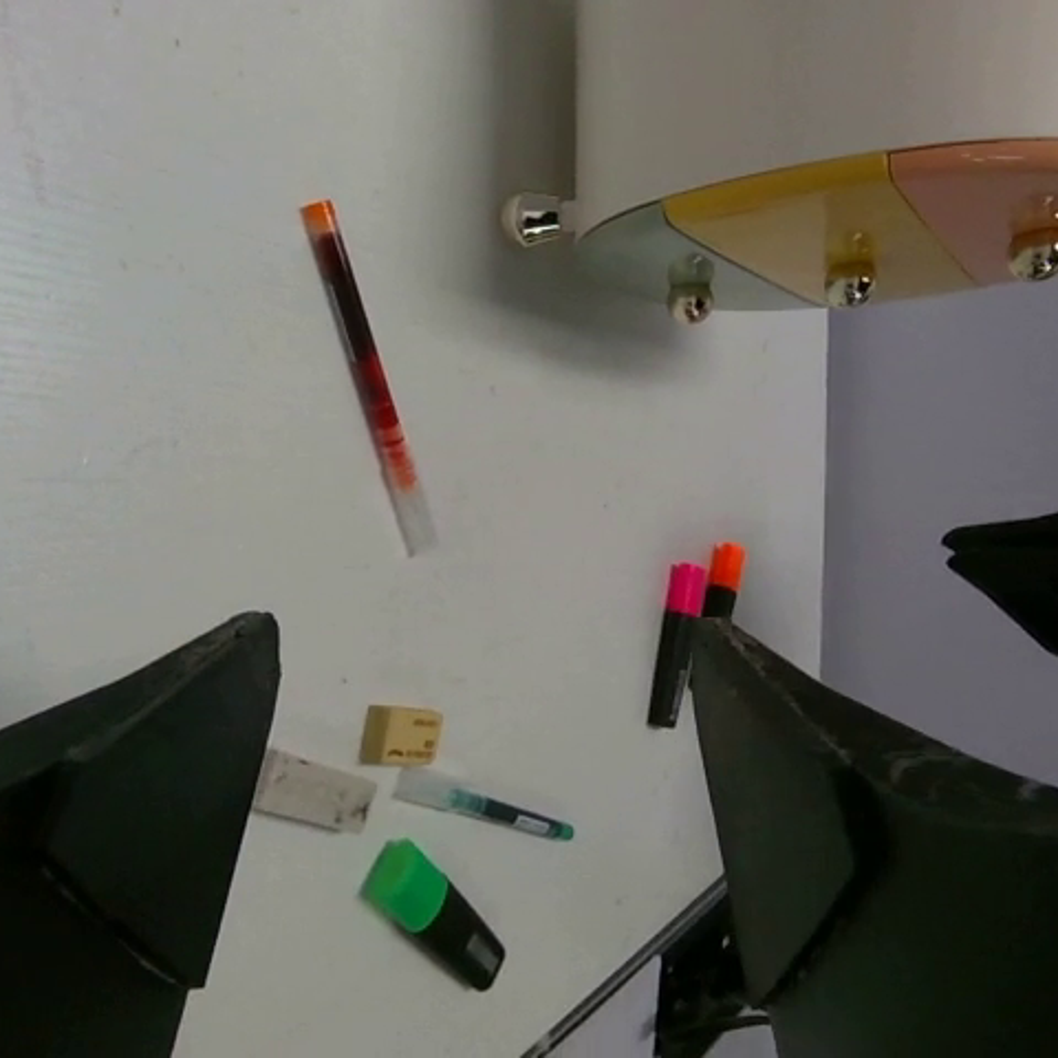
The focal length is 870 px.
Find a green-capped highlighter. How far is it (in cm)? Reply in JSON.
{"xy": [404, 887], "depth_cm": 34.6}
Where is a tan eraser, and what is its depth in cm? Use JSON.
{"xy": [400, 737], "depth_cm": 34.6}
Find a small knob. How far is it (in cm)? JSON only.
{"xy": [1041, 254], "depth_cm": 34.0}
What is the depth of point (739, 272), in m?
0.399
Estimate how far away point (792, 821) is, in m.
0.094
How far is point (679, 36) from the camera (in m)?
0.310
